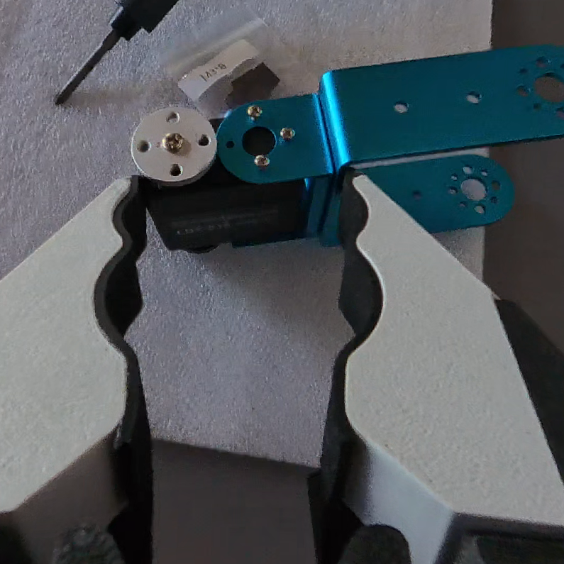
Work out which of the surface at 362,467 and the surface at 269,443 is closer to the camera. -> The surface at 362,467
Not the pixel distance, the real one: how far is the surface at 264,20 from the surface at 289,137 in cm? -> Roughly 9.3cm
The surface at 323,150: more than 18cm from the lens or not? (Y/N) -> N
Please determine whether the surface at 264,20 is closer to the camera than the surface at 289,137. (Y/N) -> N
Distance of the surface at 217,562 relative to the surface at 179,382 in cm? -> Roughly 4.9cm
What's the camera's distance to the surface at 179,382 in cm? -> Roughly 17.1cm
What distance is the surface at 217,562 from the camera at in cm? -> Roughly 16.3cm
